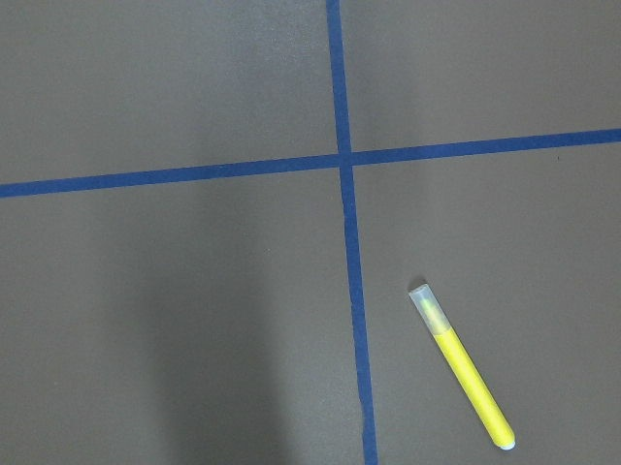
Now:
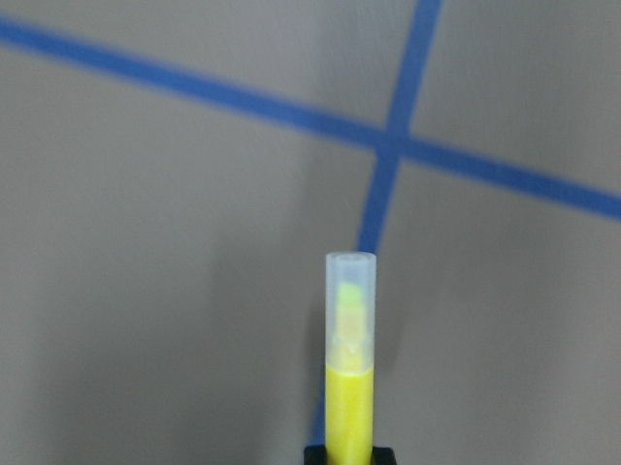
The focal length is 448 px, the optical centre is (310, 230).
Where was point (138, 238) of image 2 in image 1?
[207, 245]
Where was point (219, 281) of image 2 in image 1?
[261, 253]
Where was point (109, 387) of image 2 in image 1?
[219, 338]
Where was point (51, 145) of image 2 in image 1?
[141, 210]
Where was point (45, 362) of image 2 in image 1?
[177, 336]
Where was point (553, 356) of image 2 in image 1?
[467, 230]
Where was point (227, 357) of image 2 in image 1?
[281, 296]
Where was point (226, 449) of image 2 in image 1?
[298, 350]
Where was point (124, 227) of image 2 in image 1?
[197, 241]
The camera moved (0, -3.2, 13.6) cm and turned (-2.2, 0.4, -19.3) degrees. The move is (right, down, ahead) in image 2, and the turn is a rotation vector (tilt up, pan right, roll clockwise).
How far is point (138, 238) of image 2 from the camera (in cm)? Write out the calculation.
Same point in image 1: (207, 245)
Lens distortion: small
Without the rotation = (207, 245) rotated by (2.2, -0.4, 19.3) degrees = (207, 193)
Parallax in x = 207 − 138 = 69 px
Pixels from centre = 207 − 310 = -103 px
Depth = (focal length × move right − pixels from centre × move ahead) ÷ parallax = (448 × 0 − (-103) × 13.6) ÷ 69 = (0 − (-1400.8)) ÷ 69 = 1400.8 ÷ 69 = 20.3 cm
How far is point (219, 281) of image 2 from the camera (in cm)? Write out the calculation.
Same point in image 1: (261, 253)
Lens distortion: small
Without the rotation = (261, 253) rotated by (2.2, -0.4, 19.3) degrees = (256, 218)
Parallax in y = 218 − 281 = -63 px
Pixels from centre = 218 − 230 = -12 px
Depth = (focal length × move down − pixels from centre × move ahead) ÷ parallax = (448 × (-3.2) − (-12) × 13.6) ÷ (-63) = (-1433.6 − (-163.2)) ÷ (-63) = -1270.4 ÷ (-63) = 20.2 cm
